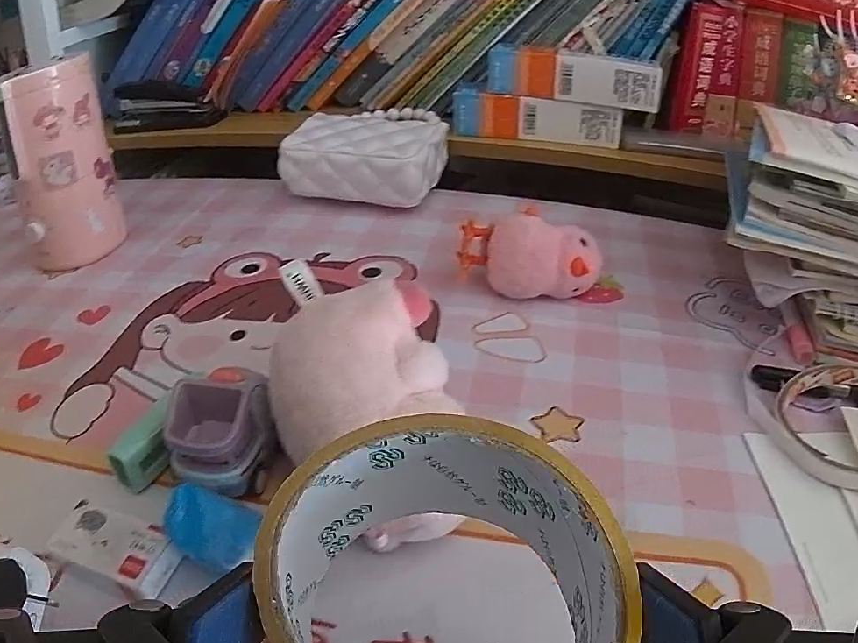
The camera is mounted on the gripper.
Tell me how far into the scene the tape roll located at (404, 465) sits, measured from the camera. Give it in inches.
=> 6.0 inches.
I'm wondering whether the small pink plush located at (526, 256) is less wide than 1 inch. (Y/N)
=> N.
How much does the small pink plush located at (526, 256) measure along its longest side in inches?
=> 3.5 inches.
